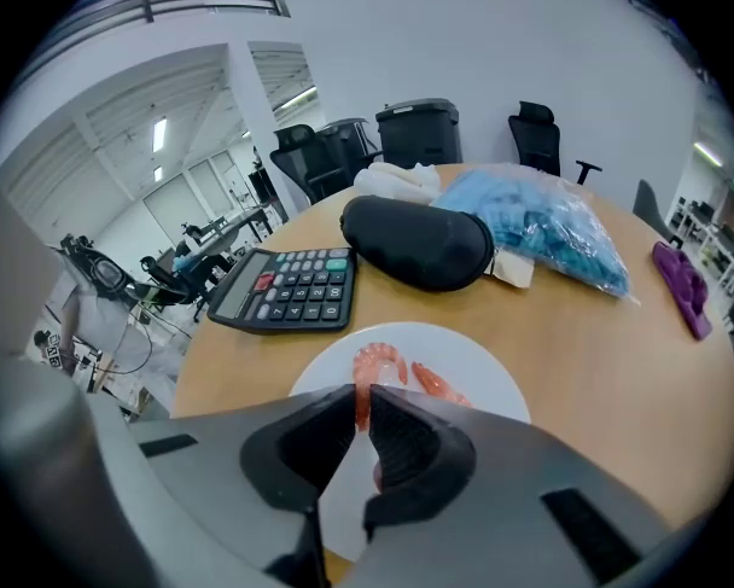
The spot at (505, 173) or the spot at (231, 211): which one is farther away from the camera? Comparing how far the spot at (505, 173) and the spot at (231, 211) are from the camera, the farther is the spot at (231, 211).
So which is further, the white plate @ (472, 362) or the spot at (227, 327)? In terms of distance to the camera, between the white plate @ (472, 362) and the spot at (227, 327) the larger belongs to the spot at (227, 327).
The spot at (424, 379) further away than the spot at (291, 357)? no
